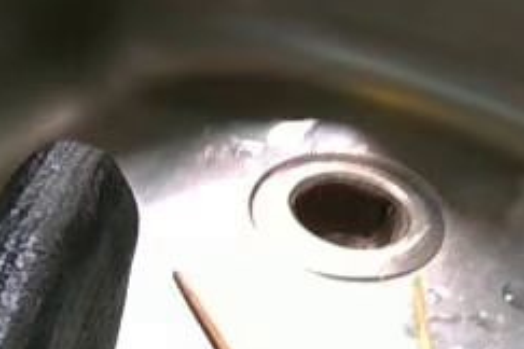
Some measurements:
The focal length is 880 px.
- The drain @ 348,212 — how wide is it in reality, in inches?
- I'd put it at 4.0 in.
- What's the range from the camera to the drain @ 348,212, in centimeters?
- Looks like 47.8 cm.
